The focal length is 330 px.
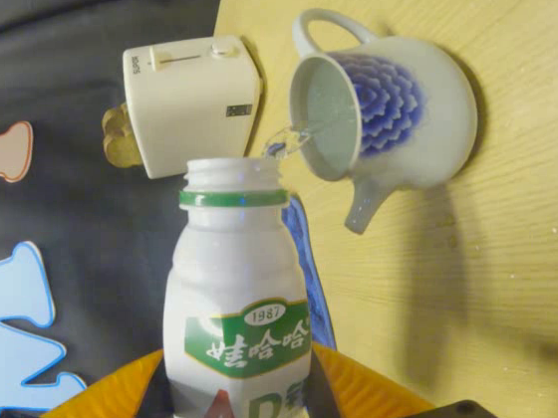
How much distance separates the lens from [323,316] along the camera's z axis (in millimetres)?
355

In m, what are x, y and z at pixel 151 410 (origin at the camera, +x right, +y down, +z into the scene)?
(-0.039, 0.077, 0.081)

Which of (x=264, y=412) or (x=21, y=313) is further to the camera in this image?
(x=21, y=313)

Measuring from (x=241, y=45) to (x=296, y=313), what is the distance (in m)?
0.393

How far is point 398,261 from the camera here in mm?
204

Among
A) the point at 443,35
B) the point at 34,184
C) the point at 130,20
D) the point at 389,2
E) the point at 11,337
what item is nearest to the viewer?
the point at 443,35

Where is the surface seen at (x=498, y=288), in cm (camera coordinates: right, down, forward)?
(10.6, 4.1, 12.1)

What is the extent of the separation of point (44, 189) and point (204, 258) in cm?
56.4

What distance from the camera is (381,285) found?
0.753ft

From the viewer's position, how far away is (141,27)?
57.0 centimetres

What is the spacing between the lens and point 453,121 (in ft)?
0.339

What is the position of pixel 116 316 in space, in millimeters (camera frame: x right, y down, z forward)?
(-266, 206, 457)

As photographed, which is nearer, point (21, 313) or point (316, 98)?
point (316, 98)

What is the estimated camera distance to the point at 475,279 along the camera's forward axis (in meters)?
0.136

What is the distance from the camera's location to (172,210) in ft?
1.805

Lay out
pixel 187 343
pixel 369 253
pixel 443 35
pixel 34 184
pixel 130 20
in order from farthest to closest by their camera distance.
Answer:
pixel 130 20
pixel 34 184
pixel 369 253
pixel 443 35
pixel 187 343

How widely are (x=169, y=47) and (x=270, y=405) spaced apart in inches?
16.73

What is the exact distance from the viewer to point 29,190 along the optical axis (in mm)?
467

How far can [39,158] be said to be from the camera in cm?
49.2

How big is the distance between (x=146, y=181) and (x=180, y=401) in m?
0.519

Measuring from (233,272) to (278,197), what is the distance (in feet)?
0.097

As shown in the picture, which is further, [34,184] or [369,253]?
[34,184]

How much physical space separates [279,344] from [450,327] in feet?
0.397
